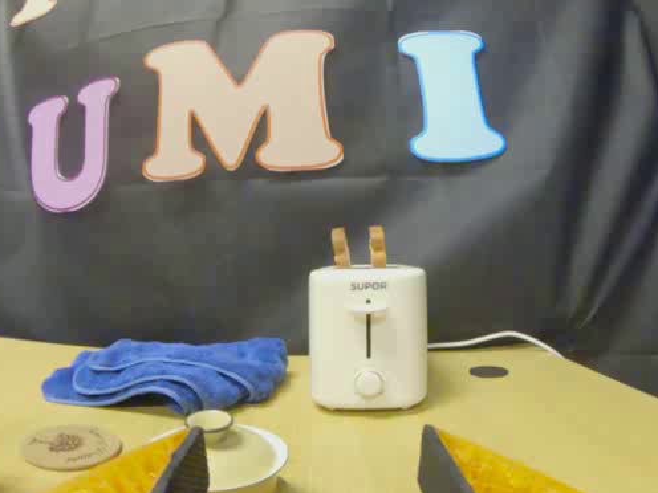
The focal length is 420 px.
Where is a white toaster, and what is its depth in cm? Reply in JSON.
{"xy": [366, 298], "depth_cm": 45.7}
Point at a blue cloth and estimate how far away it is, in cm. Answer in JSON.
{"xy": [190, 375], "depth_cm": 45.5}
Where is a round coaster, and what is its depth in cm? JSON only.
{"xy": [60, 448], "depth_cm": 30.9}
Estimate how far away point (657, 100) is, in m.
0.649
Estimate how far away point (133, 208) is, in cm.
83.9
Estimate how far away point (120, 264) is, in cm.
85.1
